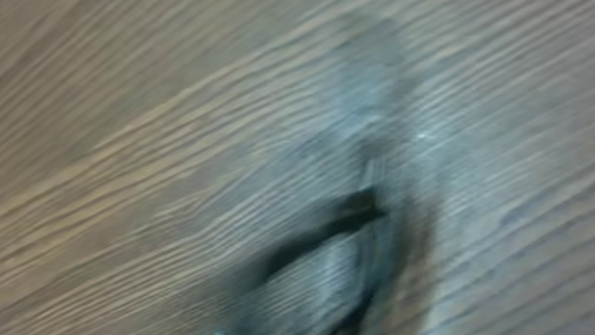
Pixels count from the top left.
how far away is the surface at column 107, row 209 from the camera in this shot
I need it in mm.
363

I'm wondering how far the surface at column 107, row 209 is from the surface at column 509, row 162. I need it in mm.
260

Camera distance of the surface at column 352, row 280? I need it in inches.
12.4

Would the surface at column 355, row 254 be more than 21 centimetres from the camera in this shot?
yes

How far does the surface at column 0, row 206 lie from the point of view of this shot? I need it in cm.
38.8

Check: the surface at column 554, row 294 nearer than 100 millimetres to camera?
no

